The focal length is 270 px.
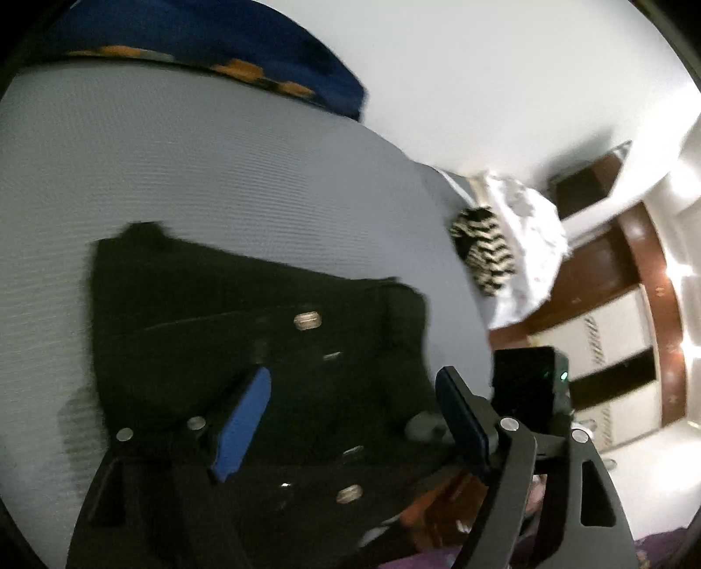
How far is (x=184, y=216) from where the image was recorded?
0.180 metres

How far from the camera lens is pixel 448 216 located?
785mm

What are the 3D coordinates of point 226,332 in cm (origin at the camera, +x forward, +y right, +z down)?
(15.3, -7.7, 2.2)

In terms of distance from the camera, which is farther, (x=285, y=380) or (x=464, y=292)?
(x=464, y=292)

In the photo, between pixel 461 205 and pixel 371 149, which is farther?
pixel 461 205

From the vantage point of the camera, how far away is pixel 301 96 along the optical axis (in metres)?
0.350

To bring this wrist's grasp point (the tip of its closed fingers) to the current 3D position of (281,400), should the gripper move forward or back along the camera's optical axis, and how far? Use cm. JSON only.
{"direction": "forward", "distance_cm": 3.0}

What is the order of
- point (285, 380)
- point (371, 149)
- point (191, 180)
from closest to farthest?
1. point (285, 380)
2. point (191, 180)
3. point (371, 149)

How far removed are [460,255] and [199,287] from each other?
741 millimetres

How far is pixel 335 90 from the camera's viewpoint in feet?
1.206

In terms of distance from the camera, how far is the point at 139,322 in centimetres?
11.9

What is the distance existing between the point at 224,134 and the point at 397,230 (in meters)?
0.286

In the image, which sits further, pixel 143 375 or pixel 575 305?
pixel 575 305

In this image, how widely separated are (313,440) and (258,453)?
1.50 inches

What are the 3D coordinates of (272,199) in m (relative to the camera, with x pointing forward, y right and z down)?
(0.254, -0.081, -0.098)

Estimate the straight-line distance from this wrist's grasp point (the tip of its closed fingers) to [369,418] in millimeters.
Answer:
77

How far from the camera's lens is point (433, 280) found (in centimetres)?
43.2

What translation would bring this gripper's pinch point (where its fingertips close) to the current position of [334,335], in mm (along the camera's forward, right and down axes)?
(72, -13, -5)

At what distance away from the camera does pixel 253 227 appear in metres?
0.226

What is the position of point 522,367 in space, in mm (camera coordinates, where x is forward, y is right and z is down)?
(211, 161, 68)

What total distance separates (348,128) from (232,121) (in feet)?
0.834

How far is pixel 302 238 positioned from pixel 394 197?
0.256m

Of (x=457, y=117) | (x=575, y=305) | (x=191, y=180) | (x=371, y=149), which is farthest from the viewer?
(x=575, y=305)

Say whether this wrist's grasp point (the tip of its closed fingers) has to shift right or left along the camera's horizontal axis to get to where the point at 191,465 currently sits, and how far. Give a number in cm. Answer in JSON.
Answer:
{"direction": "left", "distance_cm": 4.5}

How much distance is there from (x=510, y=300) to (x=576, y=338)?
320.2 cm

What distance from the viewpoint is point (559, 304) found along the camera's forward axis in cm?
312.6

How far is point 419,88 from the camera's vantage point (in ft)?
1.555
